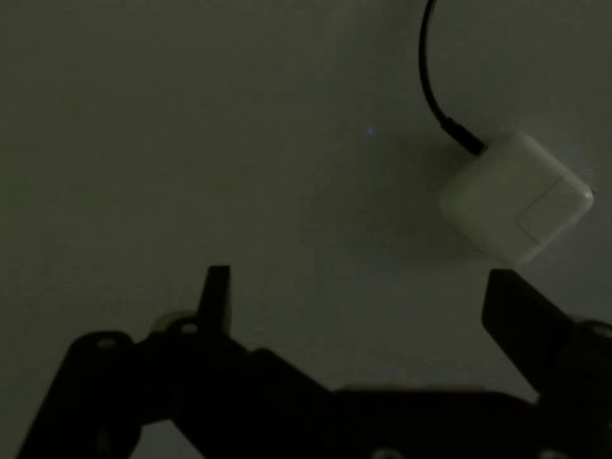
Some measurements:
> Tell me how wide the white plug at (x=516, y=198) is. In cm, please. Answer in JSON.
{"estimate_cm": 4.7}
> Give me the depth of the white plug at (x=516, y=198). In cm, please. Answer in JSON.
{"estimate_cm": 20.2}
